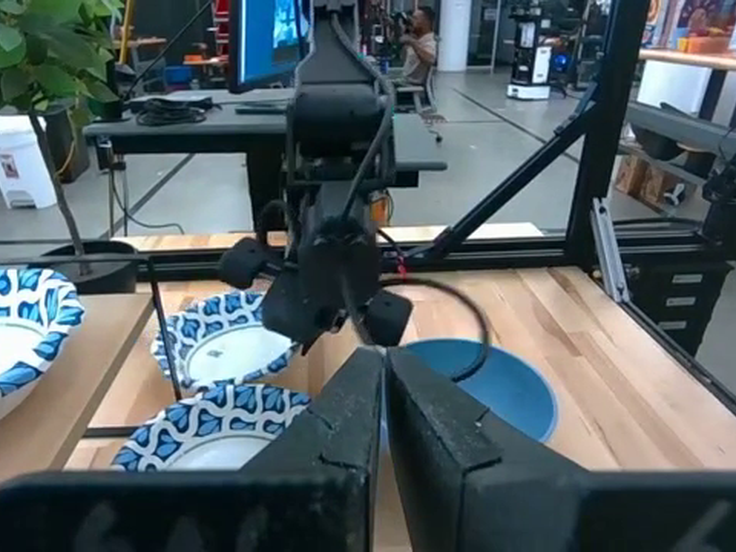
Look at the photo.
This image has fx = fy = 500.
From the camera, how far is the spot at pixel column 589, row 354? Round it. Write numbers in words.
Fifty-seven centimetres.
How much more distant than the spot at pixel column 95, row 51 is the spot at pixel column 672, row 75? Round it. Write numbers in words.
Two hundred fifty-seven centimetres.
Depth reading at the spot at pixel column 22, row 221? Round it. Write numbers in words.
Three hundred sixteen centimetres.
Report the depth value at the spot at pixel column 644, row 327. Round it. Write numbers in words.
Sixty-two centimetres.
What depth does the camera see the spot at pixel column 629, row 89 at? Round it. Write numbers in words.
Sixty-six centimetres.
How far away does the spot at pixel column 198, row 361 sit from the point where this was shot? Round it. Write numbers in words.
Fifty-five centimetres.
